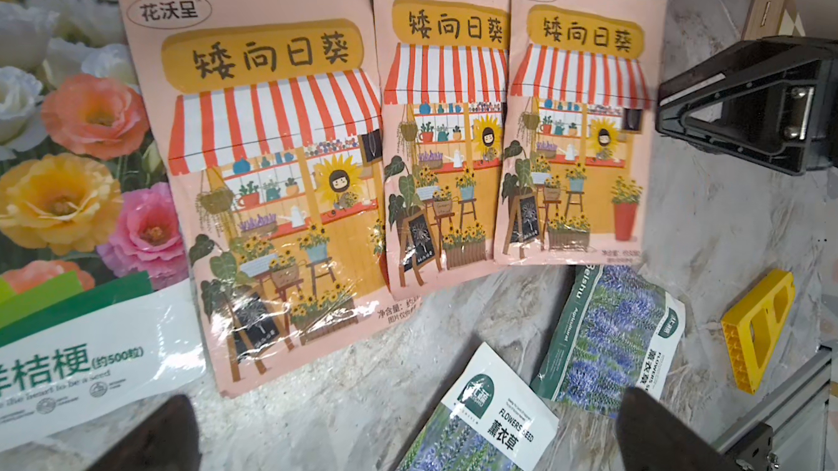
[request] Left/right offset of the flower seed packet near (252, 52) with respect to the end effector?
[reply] Left: 7.0 cm
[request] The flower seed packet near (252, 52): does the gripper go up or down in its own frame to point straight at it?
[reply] Up
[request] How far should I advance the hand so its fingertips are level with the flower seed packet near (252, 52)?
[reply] Approximately 12.8 cm
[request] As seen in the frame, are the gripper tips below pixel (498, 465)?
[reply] No
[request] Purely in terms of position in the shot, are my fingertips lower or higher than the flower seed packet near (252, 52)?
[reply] Lower
